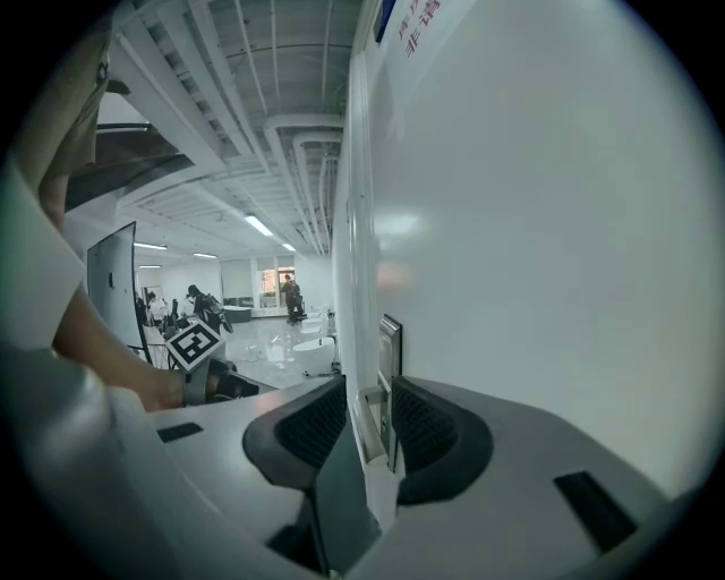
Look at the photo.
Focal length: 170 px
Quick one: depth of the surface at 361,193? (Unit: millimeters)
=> approx. 352 millimeters
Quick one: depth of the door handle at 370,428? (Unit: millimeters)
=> approx. 182 millimeters
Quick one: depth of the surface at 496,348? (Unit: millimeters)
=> approx. 81 millimeters
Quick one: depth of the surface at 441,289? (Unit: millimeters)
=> approx. 135 millimeters
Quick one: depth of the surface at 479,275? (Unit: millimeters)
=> approx. 94 millimeters
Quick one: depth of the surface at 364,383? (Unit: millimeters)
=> approx. 425 millimeters
